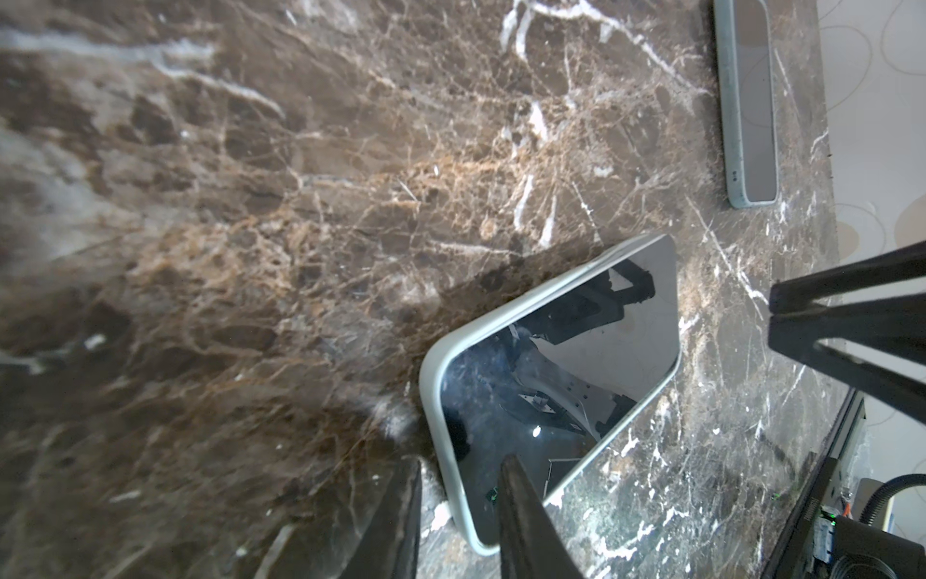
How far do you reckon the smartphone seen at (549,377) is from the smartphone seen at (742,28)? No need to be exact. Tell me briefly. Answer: Close to 29cm.
